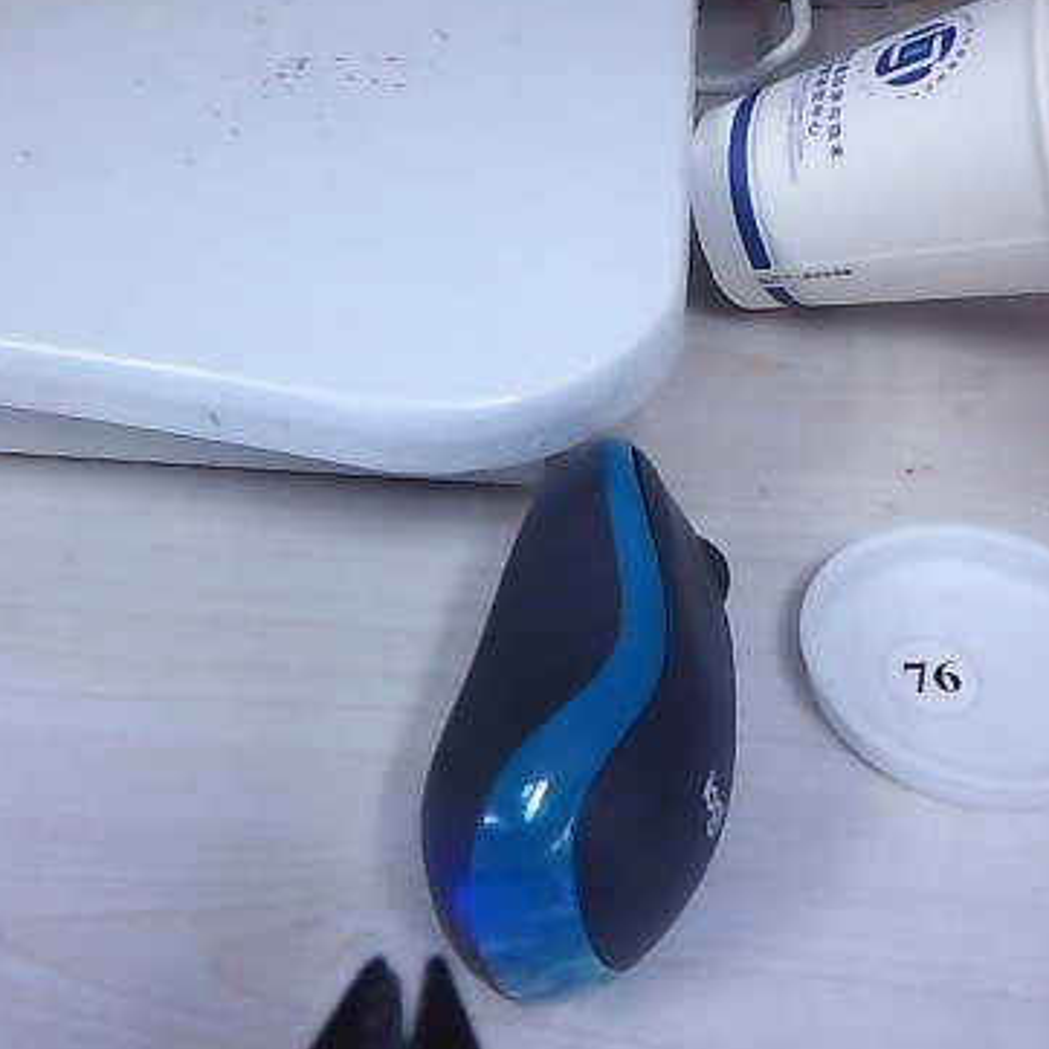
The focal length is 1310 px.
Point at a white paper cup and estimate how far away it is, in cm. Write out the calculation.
Location: (934, 140)
Opposite edges: (940, 13), (953, 296)
Apparent size = sqrt((953 - 940)^2 + (296 - 13)^2) = 283 px
Real size: about 6.3 cm
Depth = focal length * real size / apparent size = 1310 * 6.3 / 283 = 29.2 cm
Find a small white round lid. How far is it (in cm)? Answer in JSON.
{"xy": [983, 665], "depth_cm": 26.2}
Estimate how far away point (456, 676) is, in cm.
26.6
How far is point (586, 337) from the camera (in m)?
0.256
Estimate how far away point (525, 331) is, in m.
0.257
